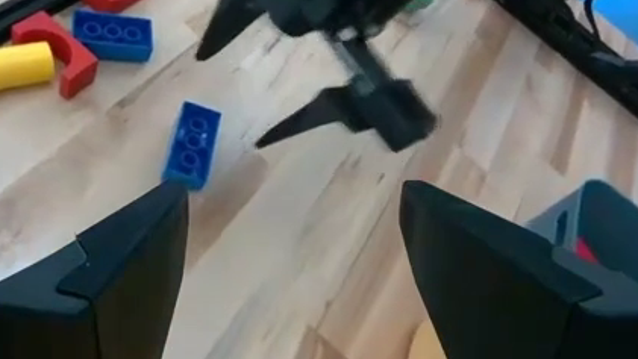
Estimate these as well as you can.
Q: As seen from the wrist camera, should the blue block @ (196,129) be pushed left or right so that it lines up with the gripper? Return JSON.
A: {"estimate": "right"}
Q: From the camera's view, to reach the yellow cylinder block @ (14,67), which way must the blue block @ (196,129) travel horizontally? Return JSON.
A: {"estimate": "left"}
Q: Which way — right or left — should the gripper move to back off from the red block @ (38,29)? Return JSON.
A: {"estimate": "right"}
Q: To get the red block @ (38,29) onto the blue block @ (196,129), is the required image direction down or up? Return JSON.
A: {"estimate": "down"}
